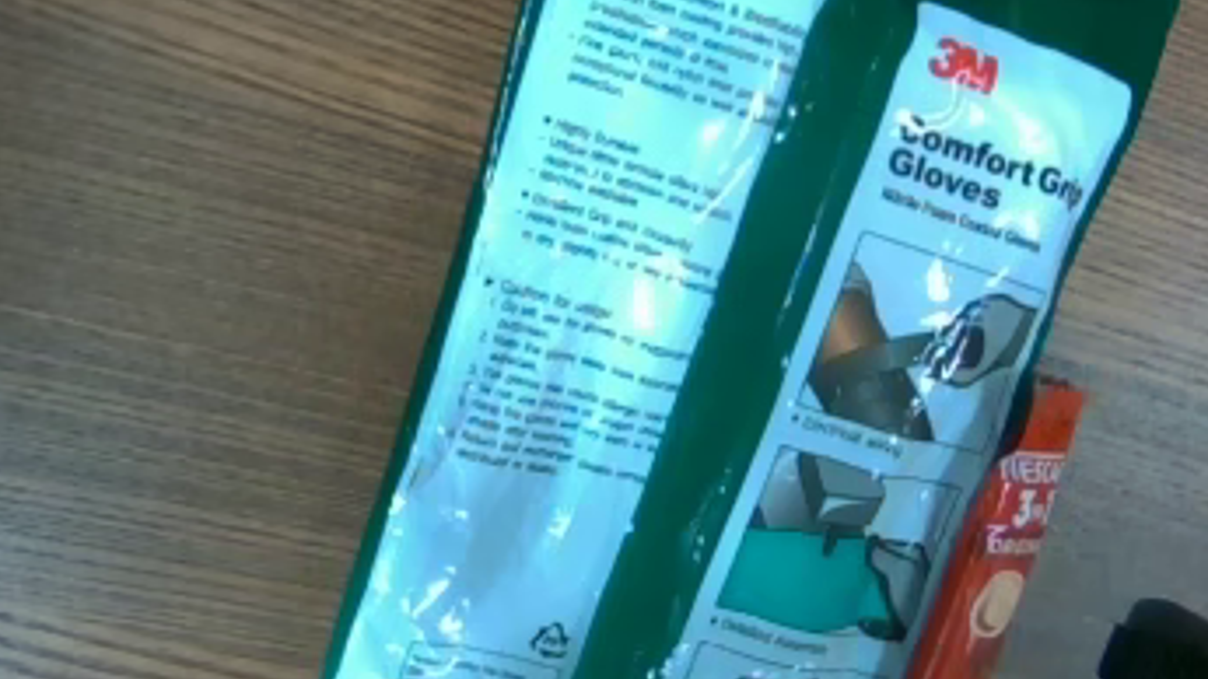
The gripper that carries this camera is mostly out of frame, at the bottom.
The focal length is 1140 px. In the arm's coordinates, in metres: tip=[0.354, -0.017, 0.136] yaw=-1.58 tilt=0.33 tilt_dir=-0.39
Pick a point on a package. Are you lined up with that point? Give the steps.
Package: pixel (845, 22)
Going straight down, the gripper lands at: (433, 335)
Error right in the image ≈ 0.080 m
Error up in the image ≈ 0.063 m
Image right, in the arm's axes = (cos(yaw), sin(yaw)) = (cos(-1.58), sin(-1.58)) = (-0.009, -1.000)
Image up, in the arm's axes = (-sin(yaw), cos(yaw)) = (1.000, -0.009)
Move = error right × image right + error up × image up = 0.080 × (-0.009, -1.000) + 0.063 × (1.000, -0.009) = (0.062, -0.081) m
Target = tip + move = (0.354, -0.017) + (0.062, -0.081) = (0.416, -0.098) m
Distance to move = √(0.062² + (-0.081)²) = 0.102 m
Lined up (within 0.02 m)? 0.102 ≥ 0.02, so no
